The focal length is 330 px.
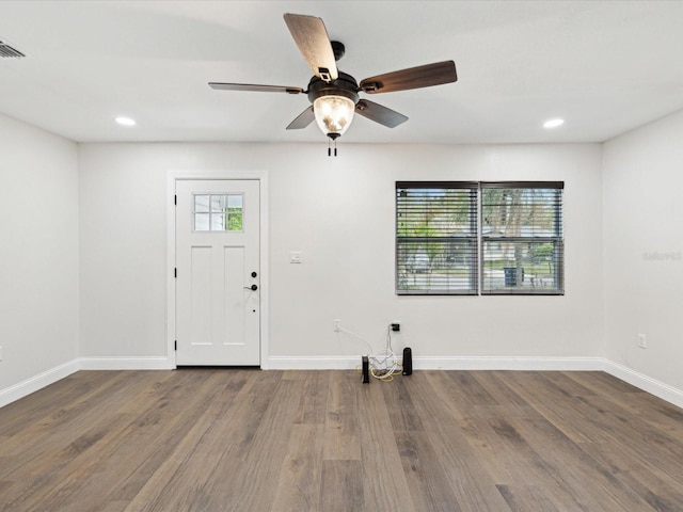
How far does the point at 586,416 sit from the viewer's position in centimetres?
254

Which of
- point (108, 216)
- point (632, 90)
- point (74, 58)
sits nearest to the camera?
point (74, 58)

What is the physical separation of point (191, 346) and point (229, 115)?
94.6 inches

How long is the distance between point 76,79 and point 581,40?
3142mm

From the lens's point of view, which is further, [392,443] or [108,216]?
[108,216]

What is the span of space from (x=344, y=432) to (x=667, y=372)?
286cm

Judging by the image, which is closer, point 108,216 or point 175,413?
point 175,413

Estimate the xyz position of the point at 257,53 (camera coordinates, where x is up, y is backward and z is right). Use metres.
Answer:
(1.20, -1.94, -0.50)

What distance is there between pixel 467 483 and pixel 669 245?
2710mm

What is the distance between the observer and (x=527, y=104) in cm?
259

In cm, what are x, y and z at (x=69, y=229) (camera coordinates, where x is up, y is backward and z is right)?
(27, -342, -283)

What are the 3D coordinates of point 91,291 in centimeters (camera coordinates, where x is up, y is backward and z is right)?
(-38, -353, -269)

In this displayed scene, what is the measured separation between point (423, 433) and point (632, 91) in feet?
9.47

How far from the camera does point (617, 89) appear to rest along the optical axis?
2.35 metres

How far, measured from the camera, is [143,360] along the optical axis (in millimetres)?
3549

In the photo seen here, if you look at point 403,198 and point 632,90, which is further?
point 403,198

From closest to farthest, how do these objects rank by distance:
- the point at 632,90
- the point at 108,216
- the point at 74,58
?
1. the point at 74,58
2. the point at 632,90
3. the point at 108,216

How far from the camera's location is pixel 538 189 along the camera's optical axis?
3.55m

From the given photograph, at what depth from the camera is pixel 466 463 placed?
1.98 meters

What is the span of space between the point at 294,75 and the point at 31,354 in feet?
11.2

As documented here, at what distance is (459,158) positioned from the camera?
3.57 meters

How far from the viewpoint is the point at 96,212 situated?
3.52 meters

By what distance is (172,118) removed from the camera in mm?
2891
